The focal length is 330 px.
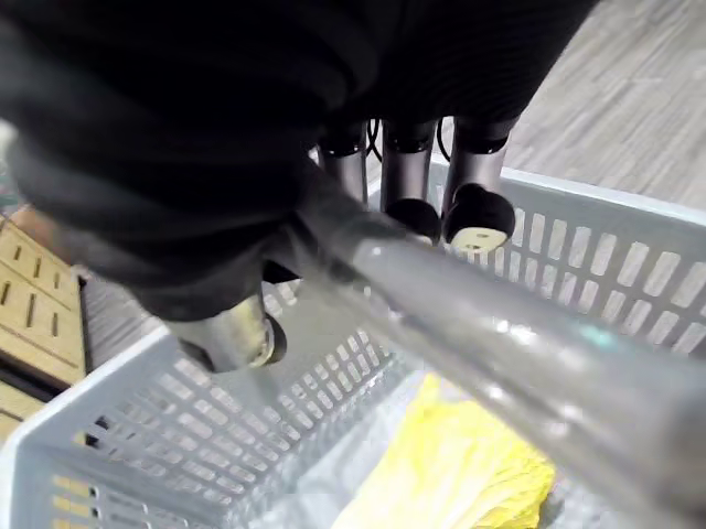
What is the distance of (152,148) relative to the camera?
1.85 inches

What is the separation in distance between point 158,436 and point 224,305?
0.20 m

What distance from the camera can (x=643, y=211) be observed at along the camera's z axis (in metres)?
0.15

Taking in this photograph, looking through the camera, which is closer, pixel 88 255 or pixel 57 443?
pixel 88 255

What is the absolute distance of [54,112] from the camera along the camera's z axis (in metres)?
0.04

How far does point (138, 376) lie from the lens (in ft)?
0.67

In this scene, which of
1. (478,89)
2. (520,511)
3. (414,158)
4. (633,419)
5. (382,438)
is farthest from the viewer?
(382,438)

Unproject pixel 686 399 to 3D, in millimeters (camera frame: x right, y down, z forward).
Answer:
(44, 16, 42)

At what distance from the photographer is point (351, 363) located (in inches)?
11.05

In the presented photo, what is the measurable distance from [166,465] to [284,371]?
0.10 metres

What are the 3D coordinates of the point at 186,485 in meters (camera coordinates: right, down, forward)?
(-0.111, 0.146, 0.235)

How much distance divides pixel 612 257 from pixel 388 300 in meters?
0.18

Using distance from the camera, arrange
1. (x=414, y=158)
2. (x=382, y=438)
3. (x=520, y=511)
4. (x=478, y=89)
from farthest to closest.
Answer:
(x=382, y=438)
(x=520, y=511)
(x=414, y=158)
(x=478, y=89)

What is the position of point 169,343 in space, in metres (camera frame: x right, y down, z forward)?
(-0.107, 0.040, 0.204)

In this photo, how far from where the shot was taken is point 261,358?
0.10 meters

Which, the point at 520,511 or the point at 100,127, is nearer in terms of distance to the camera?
the point at 100,127

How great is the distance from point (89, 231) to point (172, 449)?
22.4 centimetres

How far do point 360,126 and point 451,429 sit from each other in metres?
0.20

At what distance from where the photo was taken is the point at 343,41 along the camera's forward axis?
0.05 m

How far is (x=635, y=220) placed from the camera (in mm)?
160

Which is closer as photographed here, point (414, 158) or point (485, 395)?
point (485, 395)

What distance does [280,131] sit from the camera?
0.06 meters

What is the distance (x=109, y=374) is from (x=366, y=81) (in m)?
0.22
